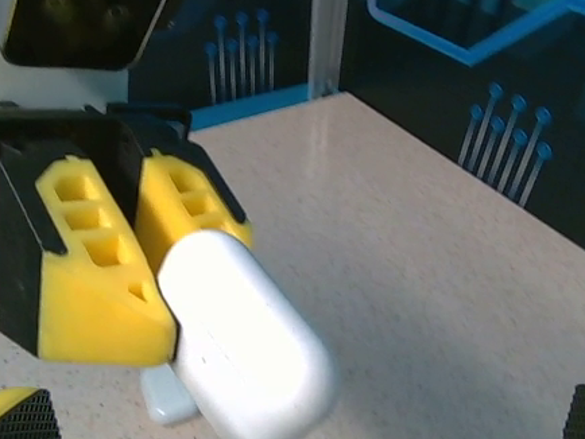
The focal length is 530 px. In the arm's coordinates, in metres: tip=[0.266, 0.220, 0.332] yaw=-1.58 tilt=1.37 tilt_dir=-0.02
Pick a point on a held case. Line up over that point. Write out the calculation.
Held case: pixel (247, 342)
Going straight down, the gripper lands: below the picture
Offset right in the picture ≈ -0.013 m
Offset up in the picture ≈ 0.030 m
Picture right, in the arm's axes = (cos(yaw), sin(yaw)) = (cos(-1.58), sin(-1.58)) = (-0.009, -1.000)
Picture up, in the arm's axes = (-sin(yaw), cos(yaw)) = (1.000, -0.009)
Move = offset right × picture right + offset up × picture up = -0.013 × (-0.009, -1.000) + 0.030 × (1.000, -0.009) = (0.030, 0.013) m
New position = tip + move = (0.266, 0.220) + (0.030, 0.013) = (0.296, 0.233) m
Distance to move = √(0.030² + 0.013²) = 0.033 m
Lined up already (within 0.02 m)? 0.033 ≥ 0.02, so no
